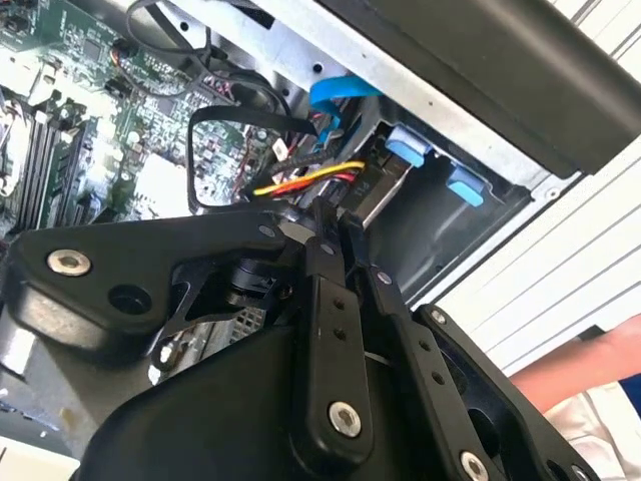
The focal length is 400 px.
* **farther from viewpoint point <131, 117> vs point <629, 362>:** point <629, 362>
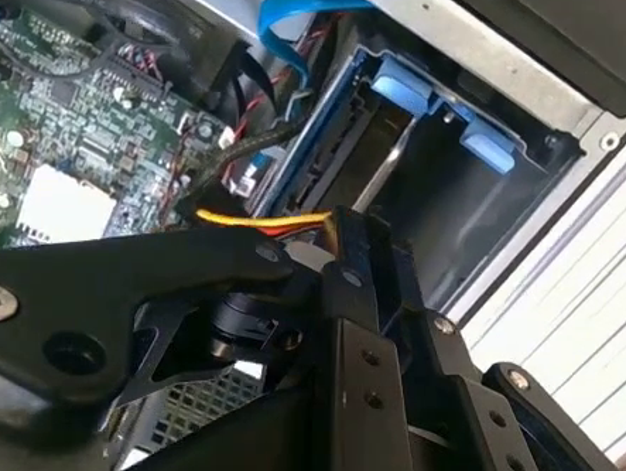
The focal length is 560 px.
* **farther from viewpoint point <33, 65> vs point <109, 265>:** point <33, 65>
